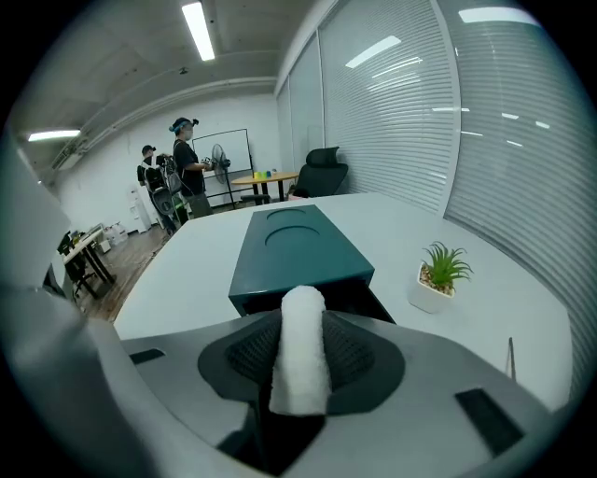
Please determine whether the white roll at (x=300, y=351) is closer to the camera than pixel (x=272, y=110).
Yes
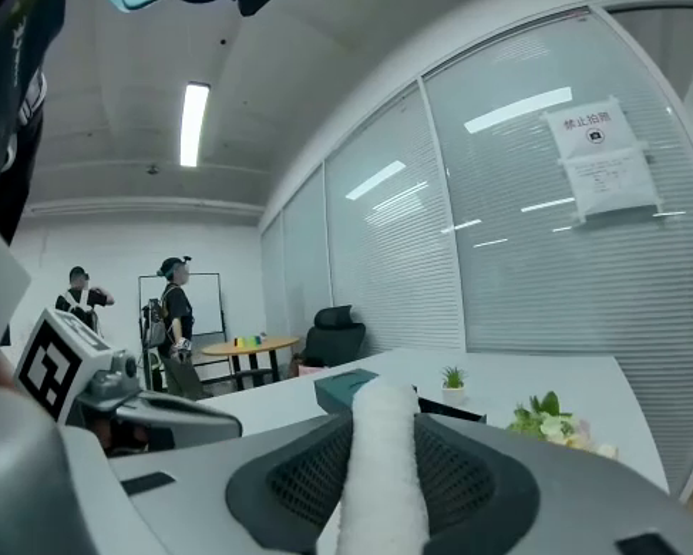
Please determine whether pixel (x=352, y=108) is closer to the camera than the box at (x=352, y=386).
No
